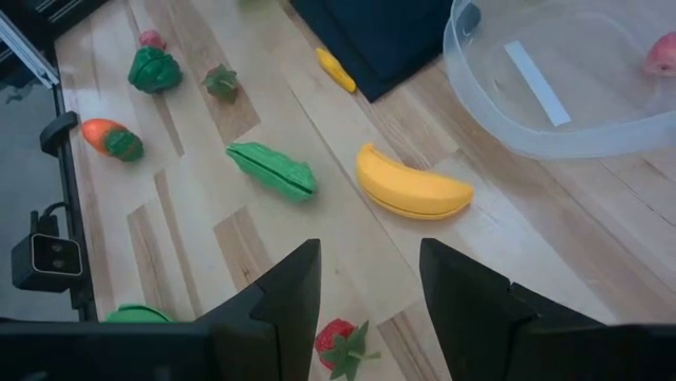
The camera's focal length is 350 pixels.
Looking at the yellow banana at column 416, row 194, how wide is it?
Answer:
0.034 m
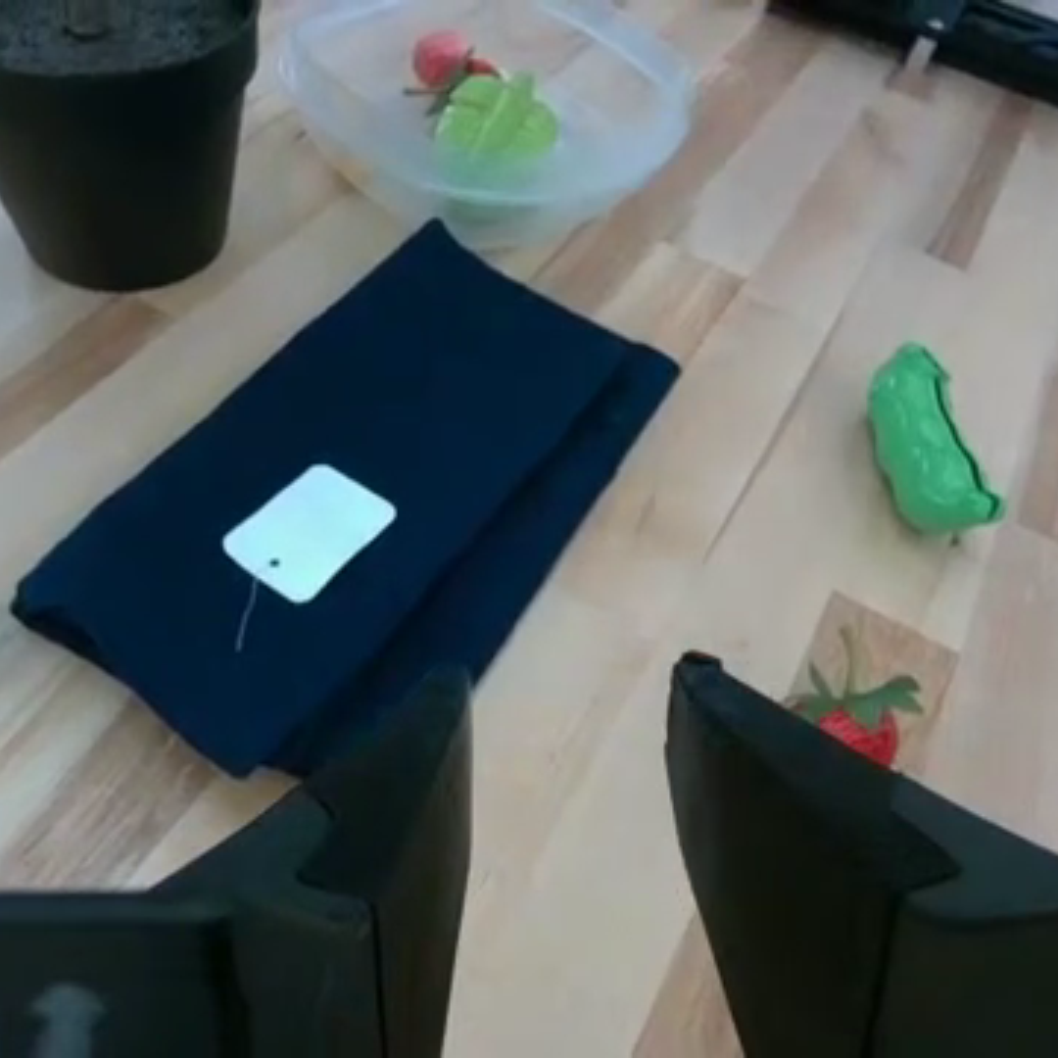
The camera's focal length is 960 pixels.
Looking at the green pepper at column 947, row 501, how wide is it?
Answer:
0.029 m
